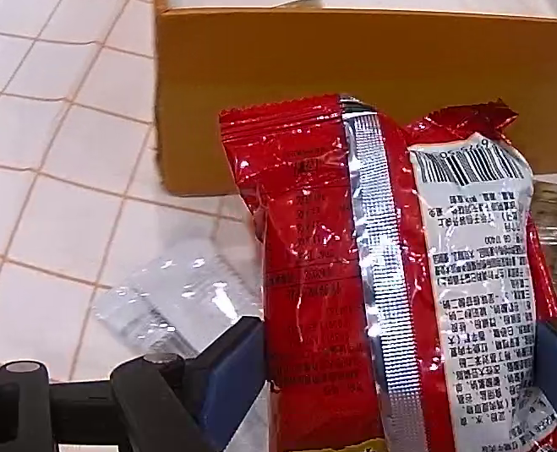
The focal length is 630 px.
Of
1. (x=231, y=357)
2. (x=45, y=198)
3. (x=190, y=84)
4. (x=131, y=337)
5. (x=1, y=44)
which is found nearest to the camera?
(x=231, y=357)

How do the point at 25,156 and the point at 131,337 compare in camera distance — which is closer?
the point at 131,337

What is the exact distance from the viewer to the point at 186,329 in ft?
0.882

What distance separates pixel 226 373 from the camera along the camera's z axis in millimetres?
118

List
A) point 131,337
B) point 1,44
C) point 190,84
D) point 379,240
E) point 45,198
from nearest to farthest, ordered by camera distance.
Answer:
point 379,240
point 190,84
point 131,337
point 45,198
point 1,44

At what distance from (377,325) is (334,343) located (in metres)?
0.010

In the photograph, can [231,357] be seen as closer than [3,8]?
Yes

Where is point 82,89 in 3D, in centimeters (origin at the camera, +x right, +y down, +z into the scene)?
(-11.1, -7.3, 33.5)

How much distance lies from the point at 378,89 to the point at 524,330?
14.7cm

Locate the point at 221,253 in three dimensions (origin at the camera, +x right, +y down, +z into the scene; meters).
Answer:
(-0.027, 0.013, 0.291)

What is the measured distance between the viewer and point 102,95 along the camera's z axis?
334 millimetres

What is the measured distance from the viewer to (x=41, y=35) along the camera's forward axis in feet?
1.169

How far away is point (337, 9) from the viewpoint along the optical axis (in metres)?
0.219

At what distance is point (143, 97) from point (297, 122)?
0.656 ft

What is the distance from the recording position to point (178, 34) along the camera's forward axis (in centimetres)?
21.9

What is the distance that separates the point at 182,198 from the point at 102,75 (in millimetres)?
95

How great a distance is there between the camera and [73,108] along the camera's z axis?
0.327 meters

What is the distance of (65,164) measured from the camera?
12.12 inches

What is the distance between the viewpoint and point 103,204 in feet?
0.982

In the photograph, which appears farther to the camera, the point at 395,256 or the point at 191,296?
the point at 191,296

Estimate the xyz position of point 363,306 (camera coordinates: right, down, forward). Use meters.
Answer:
(0.018, 0.018, 0.139)

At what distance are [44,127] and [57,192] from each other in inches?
1.71

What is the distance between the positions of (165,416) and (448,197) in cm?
8.8
